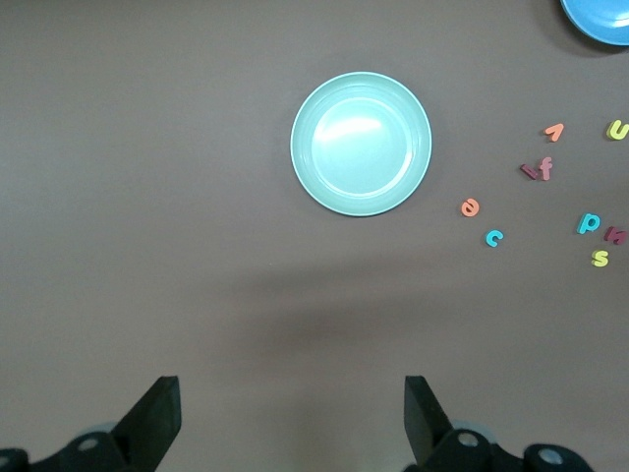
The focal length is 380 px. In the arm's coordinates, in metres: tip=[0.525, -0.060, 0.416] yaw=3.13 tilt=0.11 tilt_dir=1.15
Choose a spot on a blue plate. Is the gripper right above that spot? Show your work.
Blue plate: pixel (361, 142)
Going straight down, the gripper lands at: (322, 229)
Offset right in the picture ≈ 0.058 m
Offset up in the picture ≈ 0.127 m
Picture right, in the arm's axes = (cos(yaw), sin(yaw)) = (cos(3.13), sin(3.13)) = (-1.000, 0.012)
Picture up, in the arm's axes = (-sin(yaw), cos(yaw)) = (-0.012, -1.000)
Move = offset right × picture right + offset up × picture up = 0.058 × (-1.000, 0.012) + 0.127 × (-0.012, -1.000) = (-0.060, -0.126) m
Target = tip + move = (0.525, -0.060) + (-0.060, -0.126) = (0.465, -0.186) m
Distance to move = √((-0.060)² + (-0.126)²) = 0.140 m
Lined up (within 0.02 m)? 0.140 ≥ 0.02, so no
